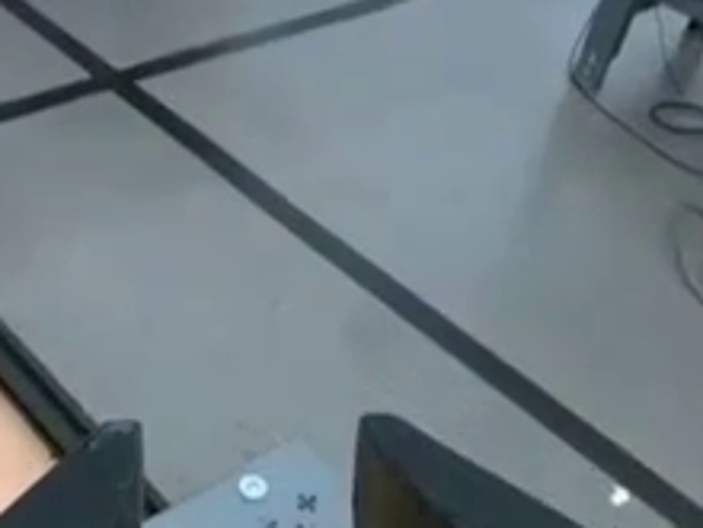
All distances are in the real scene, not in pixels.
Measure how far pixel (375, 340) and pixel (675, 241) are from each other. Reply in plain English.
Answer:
The Euclidean distance from pixel (375, 340) to pixel (675, 241) measures 0.79 m.
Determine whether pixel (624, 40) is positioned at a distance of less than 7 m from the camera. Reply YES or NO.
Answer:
YES.
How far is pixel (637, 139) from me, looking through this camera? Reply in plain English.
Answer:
Pixel (637, 139) is at a depth of 2.66 m.
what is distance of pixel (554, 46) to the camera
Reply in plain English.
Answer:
From where the picture was taken, pixel (554, 46) is about 2.97 m away.
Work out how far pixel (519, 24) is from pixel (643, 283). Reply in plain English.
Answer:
Pixel (519, 24) and pixel (643, 283) sit about 1.09 m from each other.
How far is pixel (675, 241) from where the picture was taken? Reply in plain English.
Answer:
From the lens, pixel (675, 241) is about 2.34 m away.
